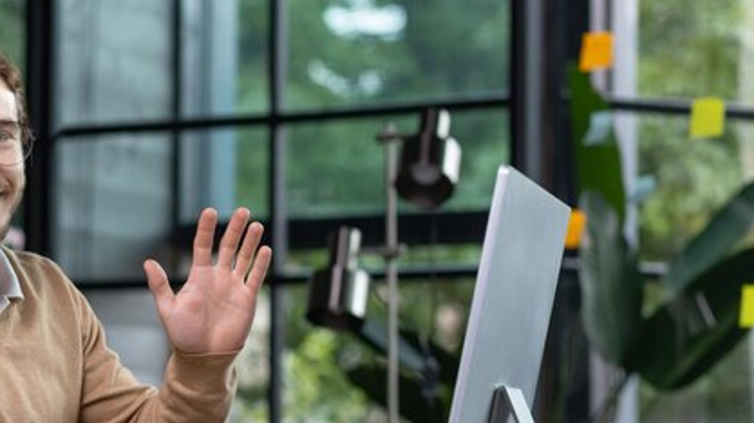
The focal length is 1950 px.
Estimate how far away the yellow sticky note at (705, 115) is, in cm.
441.4
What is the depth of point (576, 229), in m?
4.418
